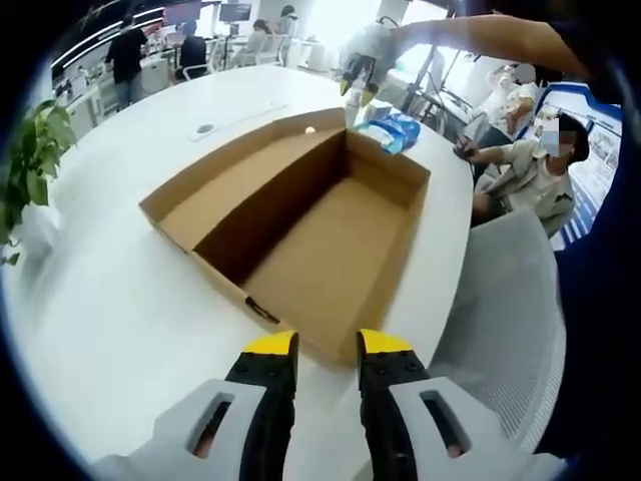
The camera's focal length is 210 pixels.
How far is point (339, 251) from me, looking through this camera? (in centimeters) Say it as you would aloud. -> twenty-seven centimetres
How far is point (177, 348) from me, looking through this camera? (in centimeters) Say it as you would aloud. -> sixteen centimetres
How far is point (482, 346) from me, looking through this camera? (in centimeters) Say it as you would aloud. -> twenty-one centimetres
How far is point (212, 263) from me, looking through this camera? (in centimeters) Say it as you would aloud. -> eighteen centimetres
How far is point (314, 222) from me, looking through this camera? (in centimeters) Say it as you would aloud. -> twenty-nine centimetres
